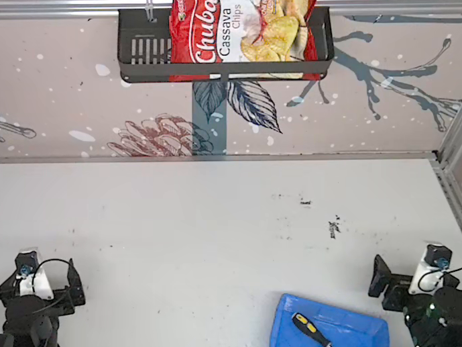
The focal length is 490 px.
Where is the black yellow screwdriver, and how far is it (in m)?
(307, 325), 0.919 m
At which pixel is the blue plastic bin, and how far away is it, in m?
(364, 340), 0.920 m
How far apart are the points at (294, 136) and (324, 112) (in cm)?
9.2
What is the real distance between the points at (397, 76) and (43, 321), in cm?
90.8
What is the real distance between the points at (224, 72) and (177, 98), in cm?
25.0
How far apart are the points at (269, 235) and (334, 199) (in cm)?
20.0
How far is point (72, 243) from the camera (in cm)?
107.3
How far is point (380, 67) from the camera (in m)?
1.096
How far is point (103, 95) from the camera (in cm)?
112.5
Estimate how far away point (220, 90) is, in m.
1.142
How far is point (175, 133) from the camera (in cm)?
122.5
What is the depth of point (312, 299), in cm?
96.1
